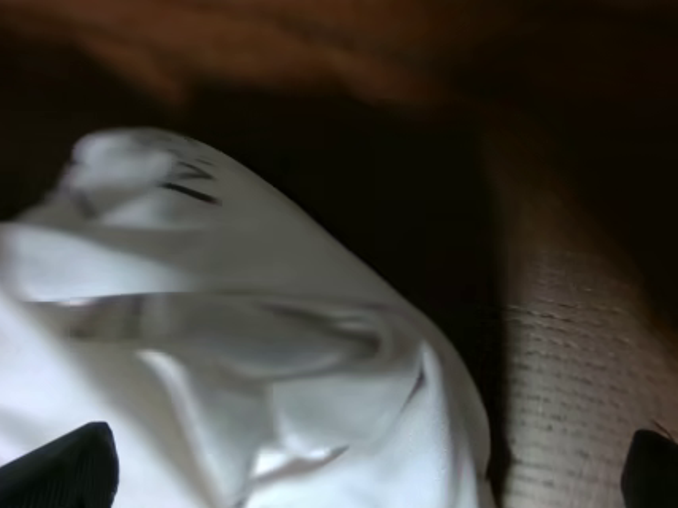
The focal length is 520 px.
1. How far does the hand have to reach forward to get level with the white garment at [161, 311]? A rough figure will do.
Approximately 37 mm
2. If the jaws kept going straight ahead, would they pass within 40 mm of the white garment?
Nope
